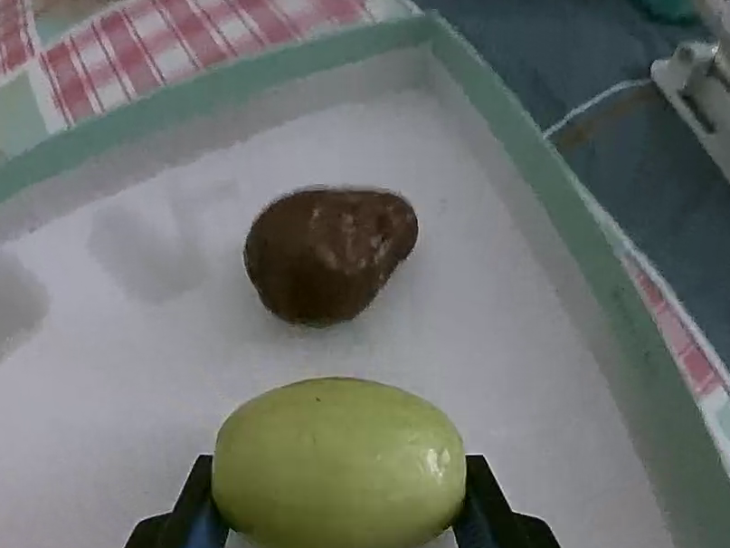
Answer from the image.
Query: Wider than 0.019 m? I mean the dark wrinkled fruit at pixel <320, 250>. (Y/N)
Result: Y.
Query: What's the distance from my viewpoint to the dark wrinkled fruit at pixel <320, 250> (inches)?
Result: About 5.0 in.
